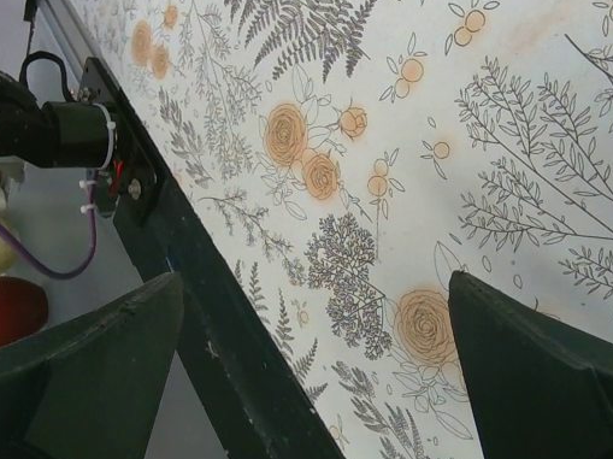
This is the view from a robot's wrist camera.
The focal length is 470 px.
Q1. how far past the surface at (588, 282) is the surface at (408, 92), depth-wise
In mm, please.
A1. approximately 50mm

Q2. Of the two, the surface at (504, 81) and the surface at (393, 342), which is closest to the camera?
A2. the surface at (504, 81)

Q3. What distance is the surface at (446, 455) from the camera at, in mm?
A3. approximately 237mm

Q4. Measure the surface at (318, 377) to the surface at (393, 342), straight line. In mm, please.
A4. approximately 67mm

Q5. does the surface at (318, 377) sit further than 400mm away from the lens
Return a boolean.
A5. false

Q6. Guess how far the surface at (437, 68) is from the lens. In mm, please.
A6. approximately 221mm

